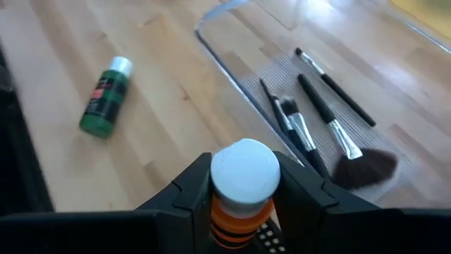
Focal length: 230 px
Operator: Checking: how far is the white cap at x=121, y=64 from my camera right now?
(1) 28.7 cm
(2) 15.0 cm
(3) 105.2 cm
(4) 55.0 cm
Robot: 1
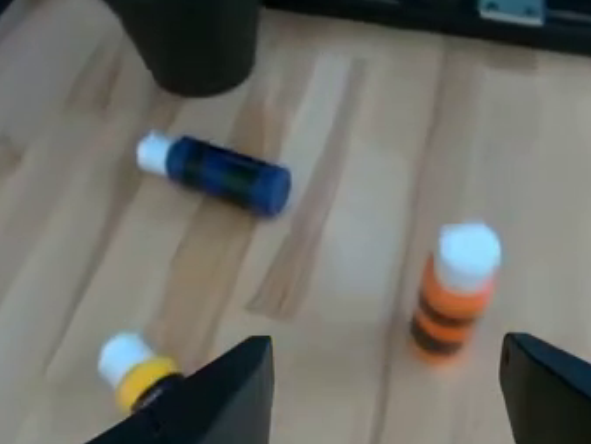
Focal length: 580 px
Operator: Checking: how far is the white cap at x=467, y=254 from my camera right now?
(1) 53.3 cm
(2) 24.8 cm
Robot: 2
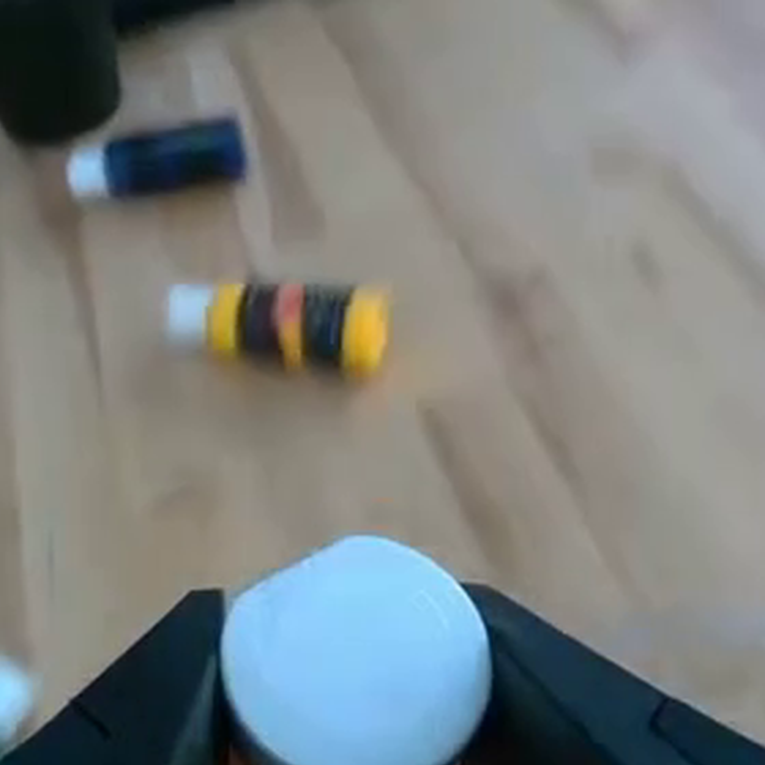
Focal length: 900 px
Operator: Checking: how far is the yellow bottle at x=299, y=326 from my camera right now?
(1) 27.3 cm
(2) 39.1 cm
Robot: 2
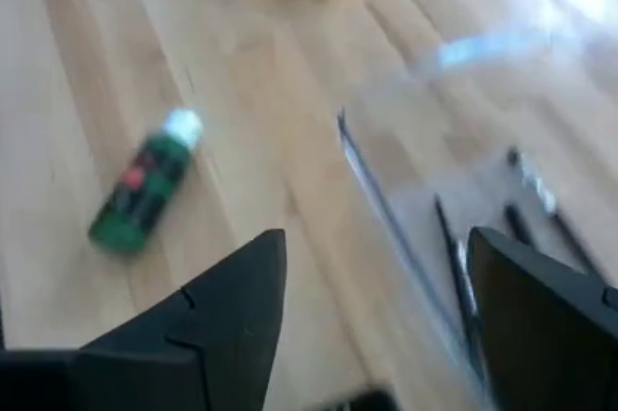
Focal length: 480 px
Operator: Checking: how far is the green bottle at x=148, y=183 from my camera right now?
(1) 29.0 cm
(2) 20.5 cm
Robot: 1
